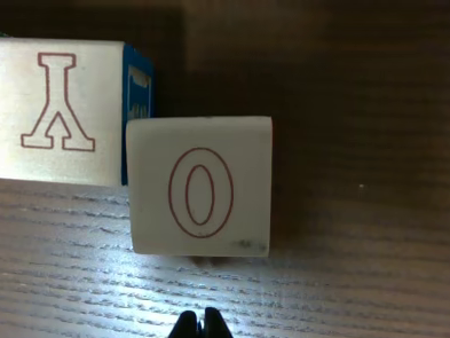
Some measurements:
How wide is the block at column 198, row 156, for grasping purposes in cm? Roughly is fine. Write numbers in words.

three centimetres

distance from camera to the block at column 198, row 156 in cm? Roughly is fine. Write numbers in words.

eight centimetres

